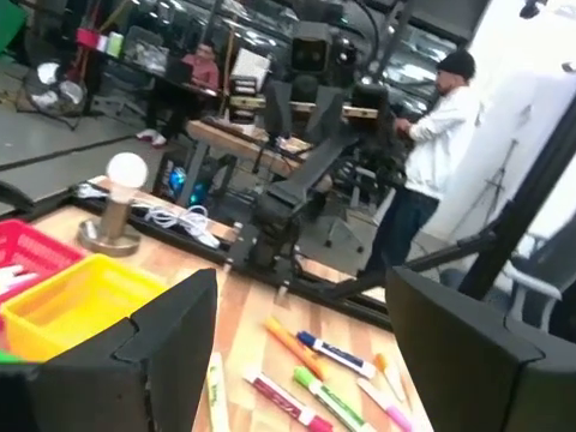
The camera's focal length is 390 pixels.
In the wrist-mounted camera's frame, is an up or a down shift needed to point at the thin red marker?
Down.
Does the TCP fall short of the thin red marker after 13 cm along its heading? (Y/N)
Y.
